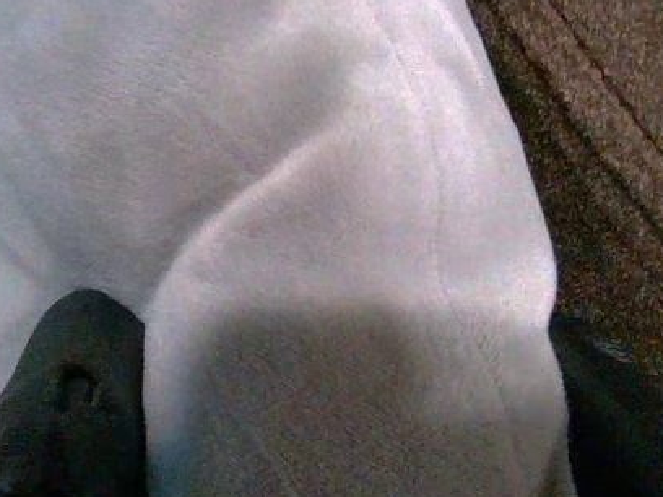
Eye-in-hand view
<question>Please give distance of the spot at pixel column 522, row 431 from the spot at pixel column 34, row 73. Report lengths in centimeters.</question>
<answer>7.1 cm.</answer>
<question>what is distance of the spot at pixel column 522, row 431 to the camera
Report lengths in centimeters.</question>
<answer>6.6 cm.</answer>
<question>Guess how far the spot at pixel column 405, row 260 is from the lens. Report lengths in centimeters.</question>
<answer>6.8 cm.</answer>
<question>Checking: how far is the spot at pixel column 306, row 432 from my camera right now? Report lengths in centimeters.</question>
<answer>6.4 cm.</answer>
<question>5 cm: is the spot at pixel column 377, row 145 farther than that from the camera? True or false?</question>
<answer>True.</answer>
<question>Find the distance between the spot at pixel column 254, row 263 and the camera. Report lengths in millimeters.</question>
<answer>68 mm.</answer>
